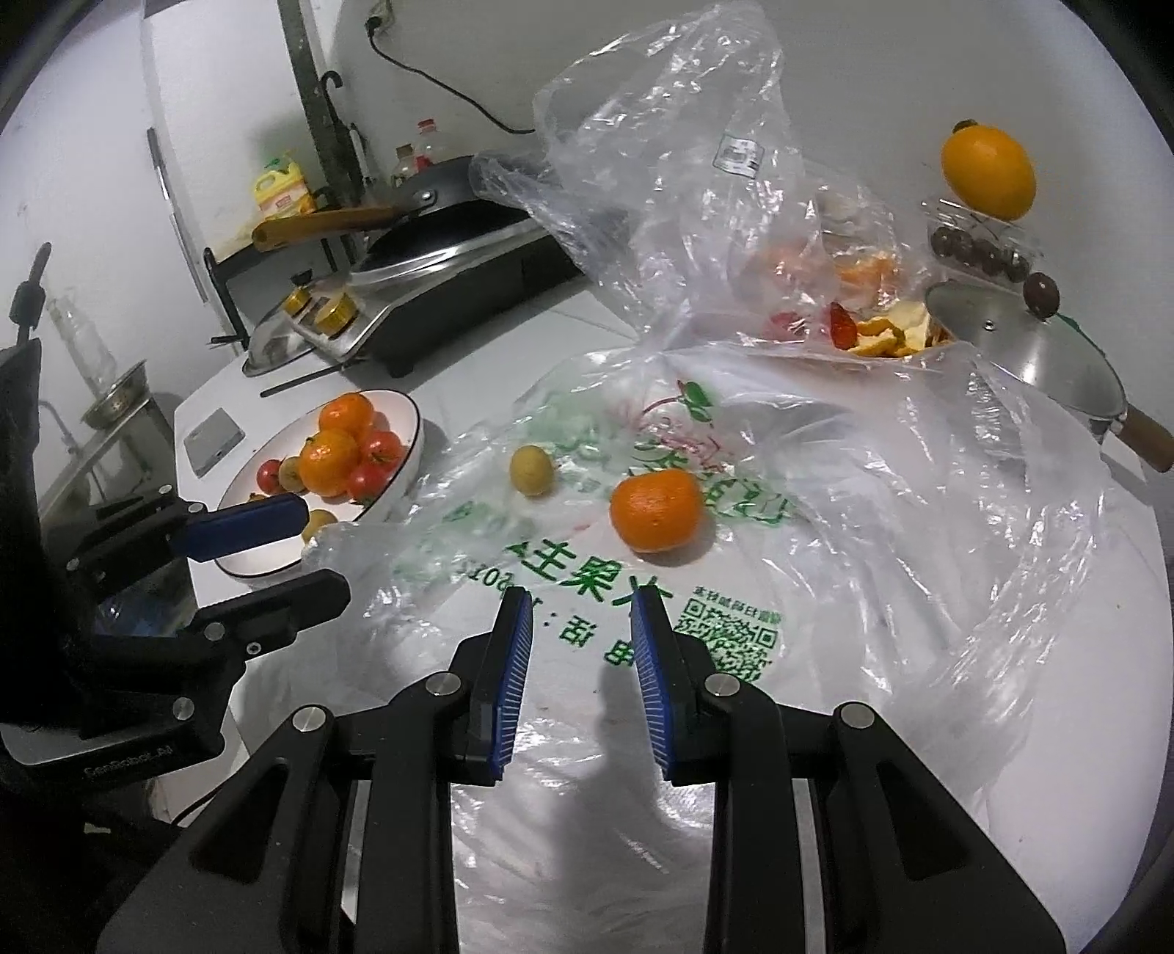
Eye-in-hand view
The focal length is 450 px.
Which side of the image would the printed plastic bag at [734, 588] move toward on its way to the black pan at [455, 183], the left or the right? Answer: Left
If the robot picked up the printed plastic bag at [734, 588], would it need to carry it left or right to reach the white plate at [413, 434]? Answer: Left
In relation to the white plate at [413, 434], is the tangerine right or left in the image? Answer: Right
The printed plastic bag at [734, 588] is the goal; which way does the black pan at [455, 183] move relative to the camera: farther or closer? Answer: Closer
